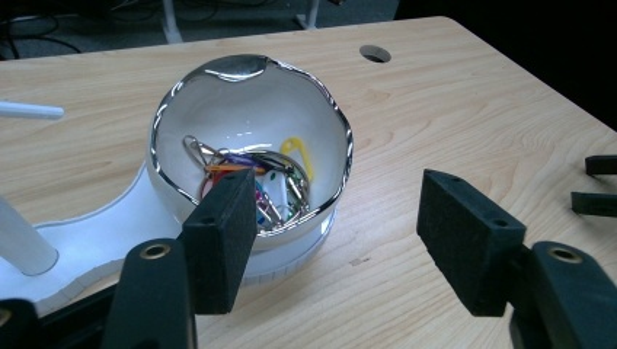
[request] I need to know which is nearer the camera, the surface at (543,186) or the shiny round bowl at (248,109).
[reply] the shiny round bowl at (248,109)
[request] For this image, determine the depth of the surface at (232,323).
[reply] 21 centimetres
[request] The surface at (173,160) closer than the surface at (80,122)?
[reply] yep
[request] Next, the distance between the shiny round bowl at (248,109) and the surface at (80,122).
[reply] 17 centimetres
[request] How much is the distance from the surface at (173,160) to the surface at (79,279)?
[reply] 10 centimetres
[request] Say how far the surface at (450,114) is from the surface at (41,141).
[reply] 45 centimetres
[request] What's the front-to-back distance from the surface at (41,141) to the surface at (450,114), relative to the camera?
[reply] 14 centimetres
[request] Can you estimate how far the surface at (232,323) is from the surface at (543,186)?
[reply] 36 centimetres
